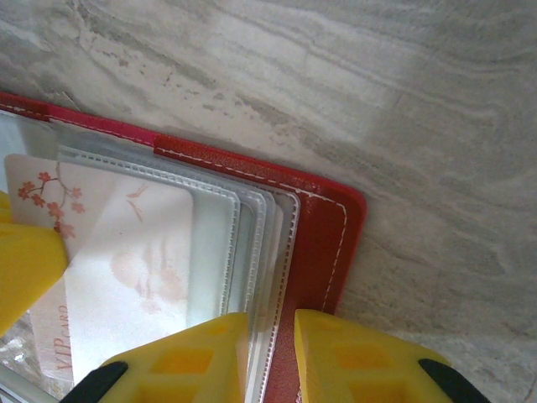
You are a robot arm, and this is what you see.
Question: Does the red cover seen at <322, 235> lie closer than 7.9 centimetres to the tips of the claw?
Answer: yes

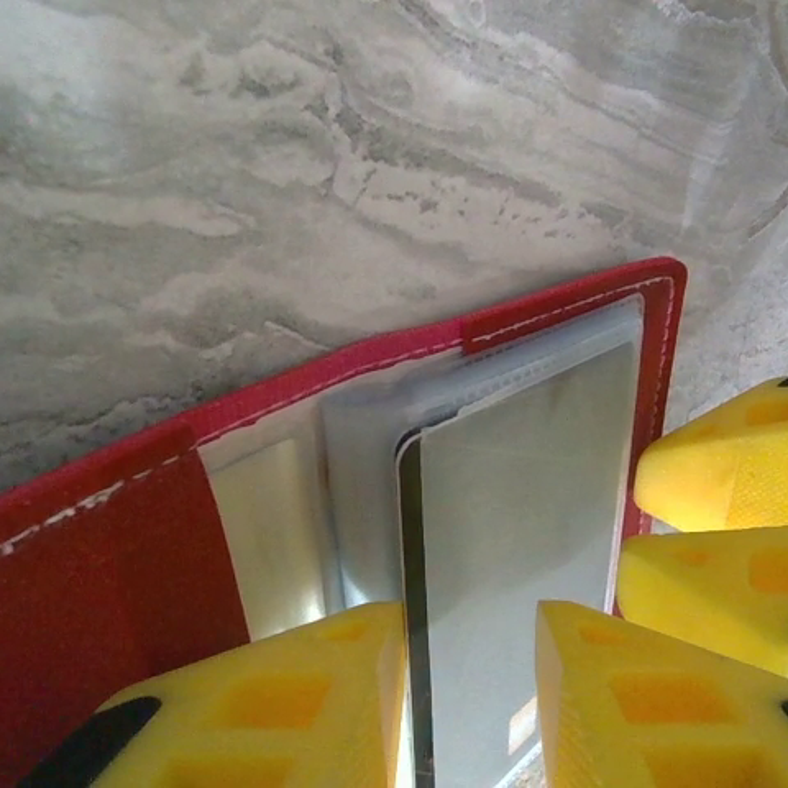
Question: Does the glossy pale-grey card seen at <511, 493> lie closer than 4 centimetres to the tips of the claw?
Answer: yes

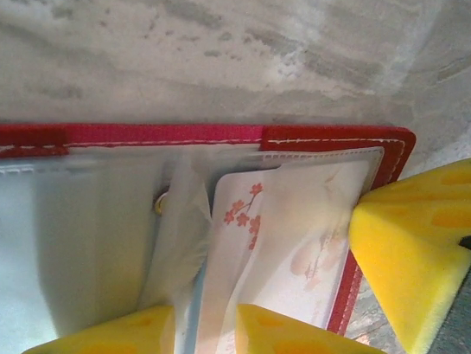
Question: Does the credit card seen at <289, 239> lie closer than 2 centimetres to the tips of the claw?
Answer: no

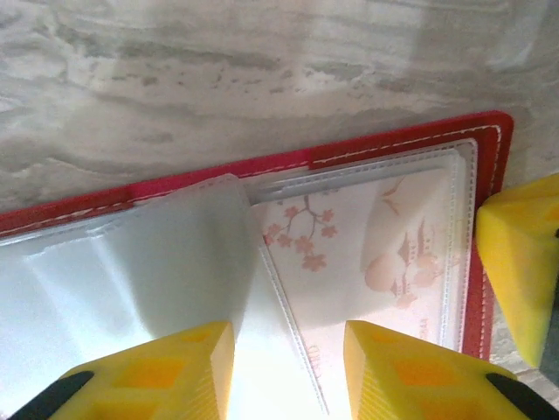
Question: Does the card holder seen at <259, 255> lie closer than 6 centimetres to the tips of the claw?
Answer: yes

